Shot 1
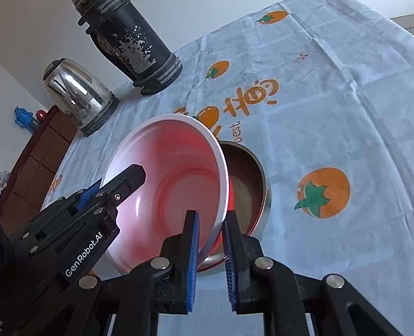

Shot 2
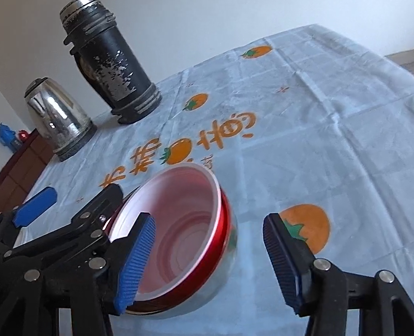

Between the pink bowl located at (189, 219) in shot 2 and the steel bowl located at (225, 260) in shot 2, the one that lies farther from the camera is the pink bowl.
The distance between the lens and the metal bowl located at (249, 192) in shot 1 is 7 in.
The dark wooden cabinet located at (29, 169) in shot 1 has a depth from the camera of 67 in.
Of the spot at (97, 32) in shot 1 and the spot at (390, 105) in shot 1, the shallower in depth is the spot at (390, 105) in shot 1.
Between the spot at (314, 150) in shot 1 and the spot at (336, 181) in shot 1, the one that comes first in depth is the spot at (336, 181) in shot 1.
